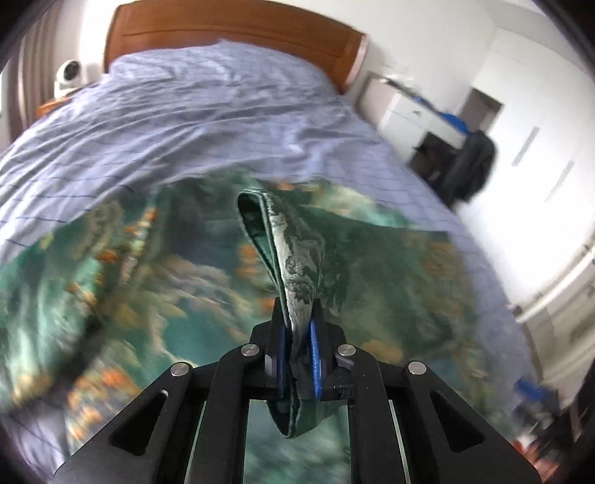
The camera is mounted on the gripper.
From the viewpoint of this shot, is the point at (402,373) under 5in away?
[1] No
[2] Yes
2
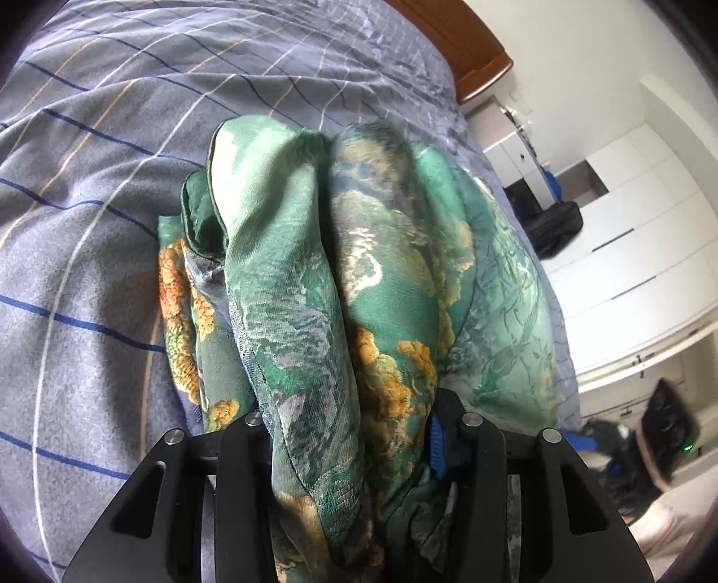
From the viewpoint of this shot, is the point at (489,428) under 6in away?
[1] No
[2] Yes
2
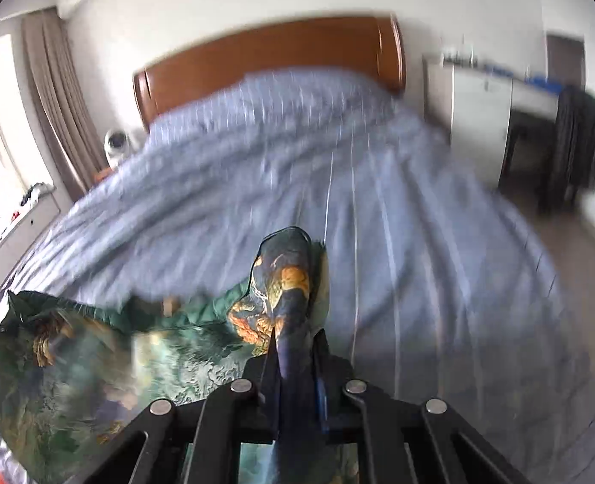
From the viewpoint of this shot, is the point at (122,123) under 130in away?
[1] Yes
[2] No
1
